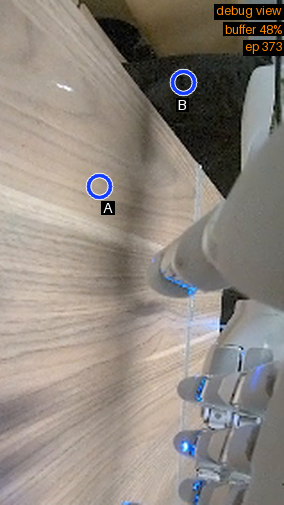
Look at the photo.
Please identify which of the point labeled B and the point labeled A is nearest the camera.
Of the point labeled B and the point labeled A, the camera is closer to the point labeled A.

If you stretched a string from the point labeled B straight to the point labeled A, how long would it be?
Between the point labeled B and the point labeled A, the distance is 0.804m.

